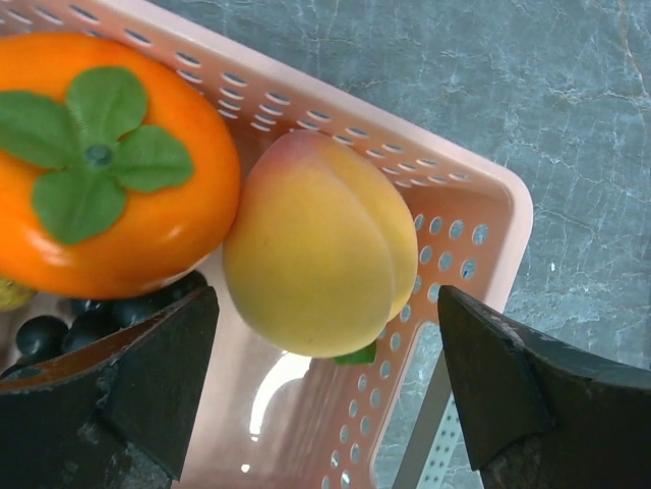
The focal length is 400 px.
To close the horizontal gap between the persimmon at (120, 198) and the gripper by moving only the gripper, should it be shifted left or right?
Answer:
left
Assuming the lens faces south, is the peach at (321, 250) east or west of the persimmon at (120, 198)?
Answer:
west
